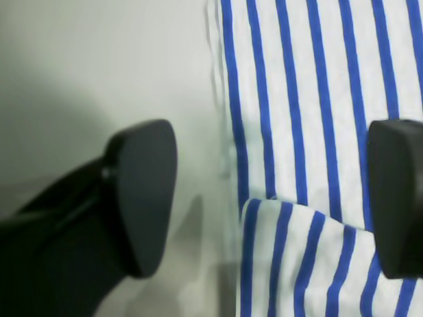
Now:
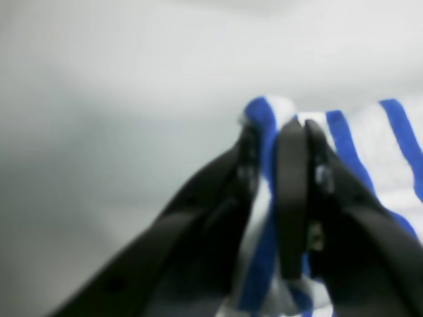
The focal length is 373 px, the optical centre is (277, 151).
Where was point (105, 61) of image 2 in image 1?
out of view
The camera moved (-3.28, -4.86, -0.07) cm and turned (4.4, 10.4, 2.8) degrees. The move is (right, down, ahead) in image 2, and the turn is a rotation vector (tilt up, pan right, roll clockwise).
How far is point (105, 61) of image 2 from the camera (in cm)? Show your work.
In image 1: out of view, so can't triangulate
Estimated depth ≈ 24.2 cm
